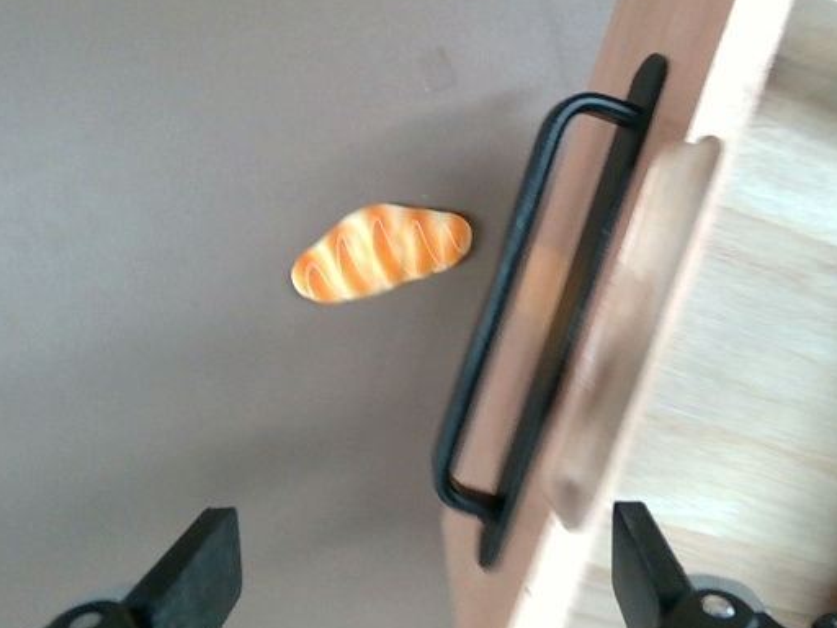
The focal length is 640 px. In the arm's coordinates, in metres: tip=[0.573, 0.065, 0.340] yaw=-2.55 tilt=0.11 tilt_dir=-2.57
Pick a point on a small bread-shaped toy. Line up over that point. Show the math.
Small bread-shaped toy: pixel (380, 254)
Spot straight below the gripper: (404, 282)
Error right in the image ≈ -0.017 m
Error up in the image ≈ 0.023 m
Image right, in the arm's axes = (cos(yaw), sin(yaw)) = (cos(-2.55), sin(-2.55)) = (-0.830, -0.558)
Image up, in the arm's axes = (-sin(yaw), cos(yaw)) = (0.558, -0.830)
Move = error right × image right + error up × image up = -0.017 × (-0.830, -0.558) + 0.023 × (0.558, -0.830) = (0.027, -0.010) m
Goal = tip + move = (0.573, 0.065) + (0.027, -0.010) = (0.600, 0.055) m
Distance to move = √(0.027² + (-0.010)²) = 0.029 m
Lined up before moving (within 0.02 m)? 0.029 ≥ 0.02, so no
